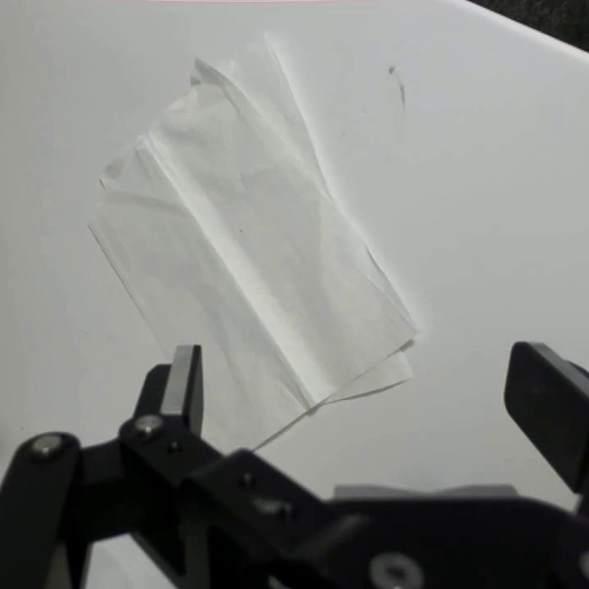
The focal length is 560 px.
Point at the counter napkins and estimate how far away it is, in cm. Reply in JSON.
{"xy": [258, 228], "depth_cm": 31.6}
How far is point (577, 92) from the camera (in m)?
0.226
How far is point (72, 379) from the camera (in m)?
0.425
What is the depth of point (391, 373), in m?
0.278
